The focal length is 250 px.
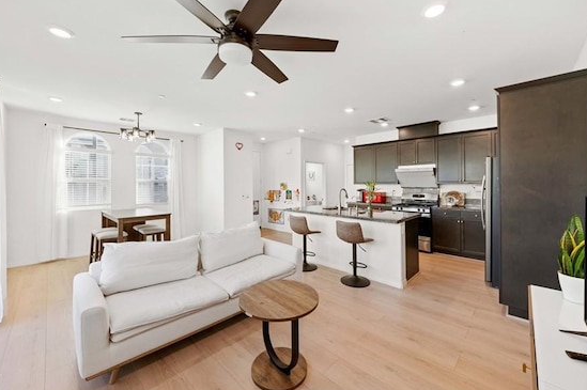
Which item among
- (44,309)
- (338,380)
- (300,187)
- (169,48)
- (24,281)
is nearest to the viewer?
(338,380)

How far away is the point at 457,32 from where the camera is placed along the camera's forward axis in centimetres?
197

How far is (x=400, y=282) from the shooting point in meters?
3.33

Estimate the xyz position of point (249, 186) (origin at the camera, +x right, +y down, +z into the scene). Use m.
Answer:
(-1.06, -0.23, 6.12)

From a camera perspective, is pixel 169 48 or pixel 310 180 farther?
pixel 310 180

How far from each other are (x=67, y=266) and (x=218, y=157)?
127 inches

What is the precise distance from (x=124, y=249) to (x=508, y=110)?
385 centimetres

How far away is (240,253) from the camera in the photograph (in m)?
2.97

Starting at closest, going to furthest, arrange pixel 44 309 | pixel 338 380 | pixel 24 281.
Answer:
pixel 338 380, pixel 44 309, pixel 24 281

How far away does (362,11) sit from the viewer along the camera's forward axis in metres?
1.72

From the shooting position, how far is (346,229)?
3299mm

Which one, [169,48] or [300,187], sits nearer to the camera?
[169,48]

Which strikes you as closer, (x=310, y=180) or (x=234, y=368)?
(x=234, y=368)

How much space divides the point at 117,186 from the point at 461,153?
272 inches

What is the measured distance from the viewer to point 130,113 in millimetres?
4359

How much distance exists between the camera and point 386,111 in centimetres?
425

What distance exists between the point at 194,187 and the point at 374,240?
4701 millimetres

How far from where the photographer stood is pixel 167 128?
5.60m

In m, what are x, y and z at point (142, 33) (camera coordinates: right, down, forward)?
(-1.22, -1.32, 1.99)

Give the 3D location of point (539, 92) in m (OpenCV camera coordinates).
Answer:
(2.28, -0.96, 2.26)

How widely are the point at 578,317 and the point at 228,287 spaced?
2.33m

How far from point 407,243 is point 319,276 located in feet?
4.42

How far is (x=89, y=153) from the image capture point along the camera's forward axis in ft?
16.3
